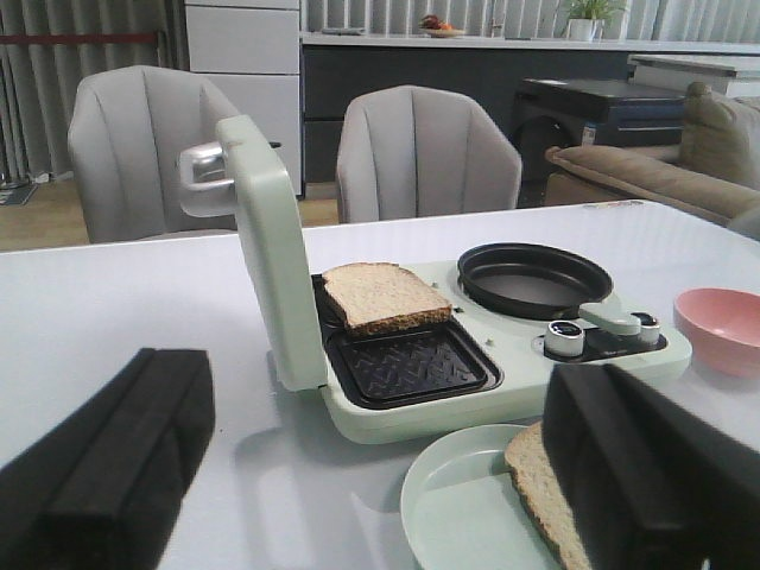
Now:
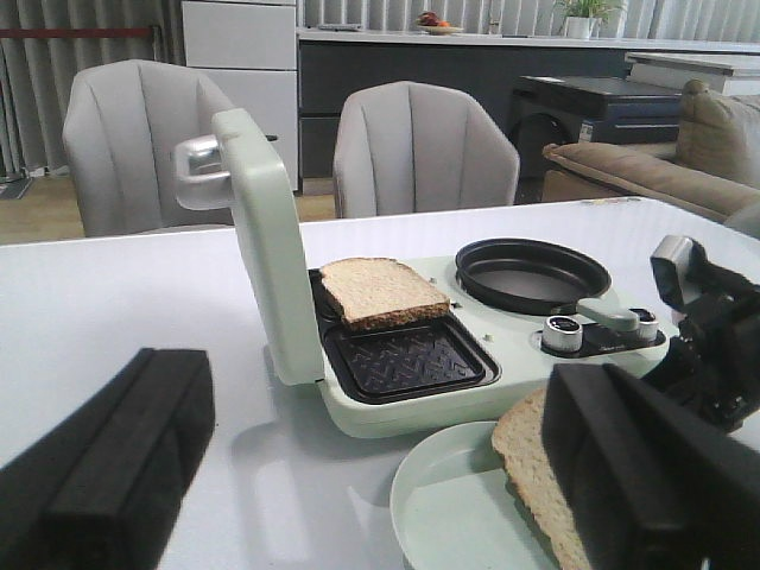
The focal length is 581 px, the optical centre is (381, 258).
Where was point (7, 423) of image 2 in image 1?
[13, 429]
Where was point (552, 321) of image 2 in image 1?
[554, 325]
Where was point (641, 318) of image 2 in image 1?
[643, 322]
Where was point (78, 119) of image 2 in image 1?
[83, 125]
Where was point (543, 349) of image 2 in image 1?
[545, 354]
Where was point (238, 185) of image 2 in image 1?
[241, 192]
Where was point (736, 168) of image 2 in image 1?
[739, 170]
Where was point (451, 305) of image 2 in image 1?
[454, 310]
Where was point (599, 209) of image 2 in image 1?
[601, 212]
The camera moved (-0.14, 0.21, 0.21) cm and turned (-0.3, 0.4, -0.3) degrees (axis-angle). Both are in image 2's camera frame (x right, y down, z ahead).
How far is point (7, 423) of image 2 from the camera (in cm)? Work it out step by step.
Match in image 1: (13, 429)
Lens distortion: small
With the camera's turn undone = (13, 429) rotated by (0.3, -0.4, 0.3) degrees = (7, 425)
Shift in y = 425 - 423 = 2 px, too small to triangulate
Depth ~ 48.5 cm
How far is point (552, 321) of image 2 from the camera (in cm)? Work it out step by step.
Match in image 1: (554, 325)
Lens distortion: small
With the camera's turn undone = (554, 325) rotated by (0.3, -0.4, 0.3) degrees = (549, 323)
Shift in x = 549 - 552 = -3 px, too small to triangulate
Depth ~ 52.1 cm
